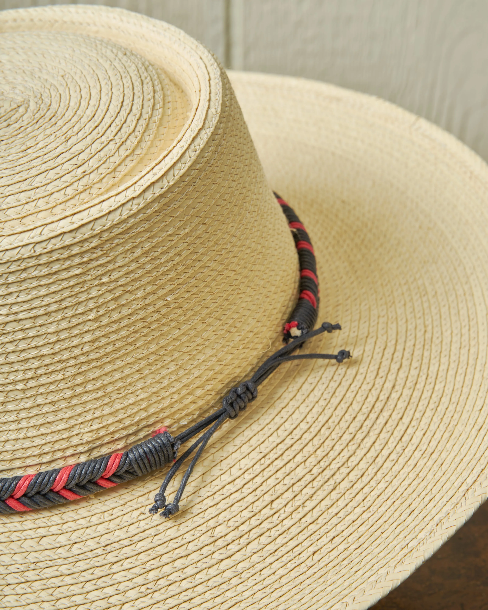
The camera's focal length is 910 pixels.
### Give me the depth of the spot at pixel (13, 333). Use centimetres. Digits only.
30.0

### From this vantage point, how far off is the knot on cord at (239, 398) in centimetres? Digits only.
33.7

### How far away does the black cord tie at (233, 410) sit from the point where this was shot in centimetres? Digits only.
33.6

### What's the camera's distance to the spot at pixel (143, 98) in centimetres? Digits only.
33.4

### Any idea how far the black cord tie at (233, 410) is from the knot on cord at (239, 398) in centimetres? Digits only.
0.5

